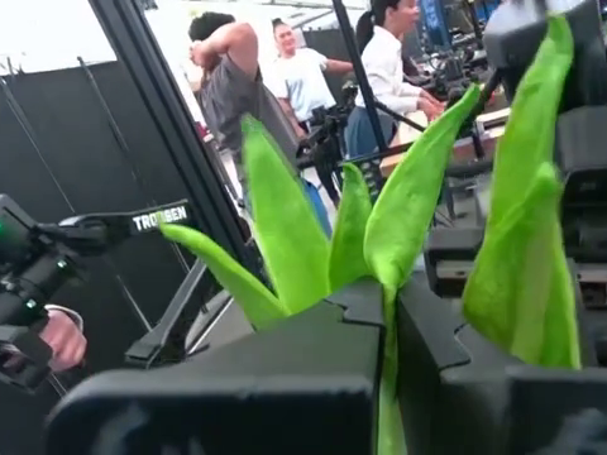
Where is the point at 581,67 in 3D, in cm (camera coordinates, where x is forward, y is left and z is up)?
(21.0, -15.2, 8.8)

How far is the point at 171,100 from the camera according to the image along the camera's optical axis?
0.420m

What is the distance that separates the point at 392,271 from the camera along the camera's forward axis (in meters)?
0.094

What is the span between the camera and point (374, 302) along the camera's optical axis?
0.244 ft

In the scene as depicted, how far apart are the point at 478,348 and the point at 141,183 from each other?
8.663ft

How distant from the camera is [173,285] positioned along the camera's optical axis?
275.9 centimetres

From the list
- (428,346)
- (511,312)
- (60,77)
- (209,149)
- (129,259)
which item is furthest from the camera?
(129,259)

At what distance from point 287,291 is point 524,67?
0.641ft

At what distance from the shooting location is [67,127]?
6.922ft

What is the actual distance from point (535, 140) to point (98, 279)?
8.087 feet

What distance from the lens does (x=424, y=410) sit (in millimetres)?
66

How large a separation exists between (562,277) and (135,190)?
2.590m

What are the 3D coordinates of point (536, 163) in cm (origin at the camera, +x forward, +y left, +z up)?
(9.8, -5.9, 1.6)

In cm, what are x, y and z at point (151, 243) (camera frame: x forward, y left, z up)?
(261.4, 93.3, -9.7)

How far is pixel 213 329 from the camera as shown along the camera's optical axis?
2.848 meters

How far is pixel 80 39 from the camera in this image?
7.221 ft

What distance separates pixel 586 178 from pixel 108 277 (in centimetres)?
246.2

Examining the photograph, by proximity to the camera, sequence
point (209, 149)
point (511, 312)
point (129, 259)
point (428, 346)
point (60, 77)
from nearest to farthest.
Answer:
point (428, 346) → point (511, 312) → point (209, 149) → point (60, 77) → point (129, 259)

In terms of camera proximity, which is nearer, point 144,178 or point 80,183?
point 80,183

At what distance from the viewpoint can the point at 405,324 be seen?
79 millimetres

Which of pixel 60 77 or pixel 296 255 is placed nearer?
pixel 296 255

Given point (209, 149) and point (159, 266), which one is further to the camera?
point (159, 266)

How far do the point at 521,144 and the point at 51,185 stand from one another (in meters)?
2.297
